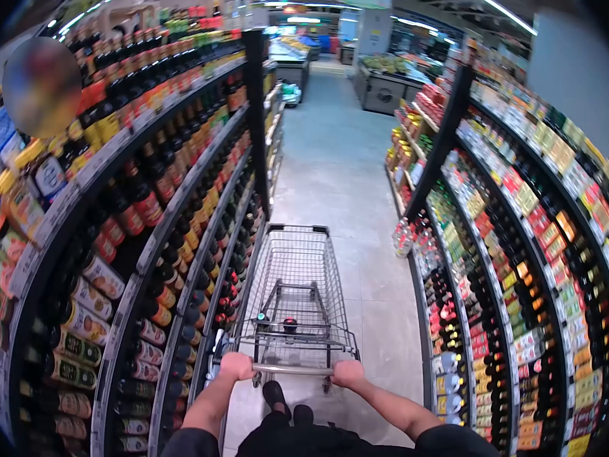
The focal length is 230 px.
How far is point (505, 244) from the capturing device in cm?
83.3

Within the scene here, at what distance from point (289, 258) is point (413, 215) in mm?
1294

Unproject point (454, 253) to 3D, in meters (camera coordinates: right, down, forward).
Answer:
(1.016, 0.166, 1.333)

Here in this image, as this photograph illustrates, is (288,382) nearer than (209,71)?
No

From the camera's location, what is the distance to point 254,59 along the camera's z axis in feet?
3.792

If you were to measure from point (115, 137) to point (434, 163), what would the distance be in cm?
196.5

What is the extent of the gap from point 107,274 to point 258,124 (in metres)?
1.461

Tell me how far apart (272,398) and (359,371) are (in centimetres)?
96.7

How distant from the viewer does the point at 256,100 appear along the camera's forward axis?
4.560 feet

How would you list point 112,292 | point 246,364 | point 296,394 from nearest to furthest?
1. point 112,292
2. point 246,364
3. point 296,394

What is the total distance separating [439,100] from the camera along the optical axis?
175.8cm

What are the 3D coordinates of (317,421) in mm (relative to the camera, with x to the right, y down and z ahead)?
(88, 1229, 1111)

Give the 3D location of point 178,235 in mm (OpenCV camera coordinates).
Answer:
(-469, 25, 780)

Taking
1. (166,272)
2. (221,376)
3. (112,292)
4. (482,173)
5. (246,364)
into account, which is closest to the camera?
(112,292)

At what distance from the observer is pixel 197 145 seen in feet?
2.644

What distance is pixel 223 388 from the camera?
17.52 inches

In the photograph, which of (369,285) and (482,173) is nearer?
(482,173)

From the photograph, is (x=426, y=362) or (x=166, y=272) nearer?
(x=166, y=272)

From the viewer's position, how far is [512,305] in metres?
0.726

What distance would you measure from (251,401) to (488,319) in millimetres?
1486

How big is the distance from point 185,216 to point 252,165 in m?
0.923

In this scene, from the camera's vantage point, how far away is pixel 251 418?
1.081m

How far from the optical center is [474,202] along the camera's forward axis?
1137mm
